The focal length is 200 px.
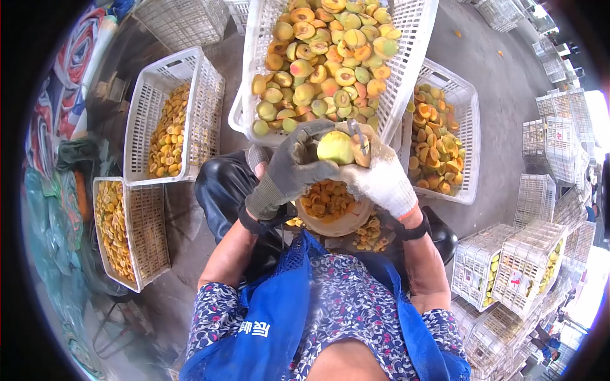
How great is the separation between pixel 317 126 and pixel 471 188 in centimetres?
66.8

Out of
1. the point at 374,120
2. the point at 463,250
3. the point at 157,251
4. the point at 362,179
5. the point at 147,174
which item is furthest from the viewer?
the point at 463,250

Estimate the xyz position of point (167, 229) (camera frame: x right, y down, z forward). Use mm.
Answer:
(-767, 166, 767)

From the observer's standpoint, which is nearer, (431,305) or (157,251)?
(431,305)

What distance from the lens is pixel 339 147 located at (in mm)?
251

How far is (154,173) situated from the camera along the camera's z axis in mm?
632

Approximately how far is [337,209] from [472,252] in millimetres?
736

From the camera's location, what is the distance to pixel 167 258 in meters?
0.76

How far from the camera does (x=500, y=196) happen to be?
0.83m

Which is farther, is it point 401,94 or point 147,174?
point 147,174

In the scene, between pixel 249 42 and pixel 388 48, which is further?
pixel 388 48

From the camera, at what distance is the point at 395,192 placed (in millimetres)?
251

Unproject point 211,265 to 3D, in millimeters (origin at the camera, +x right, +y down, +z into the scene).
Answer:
(-188, 121, 291)

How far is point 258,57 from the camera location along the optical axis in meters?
0.34

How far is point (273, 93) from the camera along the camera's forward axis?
411mm

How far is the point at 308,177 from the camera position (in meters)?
0.26

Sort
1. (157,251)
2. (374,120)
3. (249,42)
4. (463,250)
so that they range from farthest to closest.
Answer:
(463,250) → (157,251) → (374,120) → (249,42)

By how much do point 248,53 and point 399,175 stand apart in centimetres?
36.8

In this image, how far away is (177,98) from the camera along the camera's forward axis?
68.2 centimetres

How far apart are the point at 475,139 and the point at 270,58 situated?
0.76 meters

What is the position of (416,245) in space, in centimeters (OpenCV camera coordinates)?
(15.9, 8.0, 28.4)

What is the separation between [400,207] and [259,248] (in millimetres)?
287

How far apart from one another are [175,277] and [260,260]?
0.87 metres
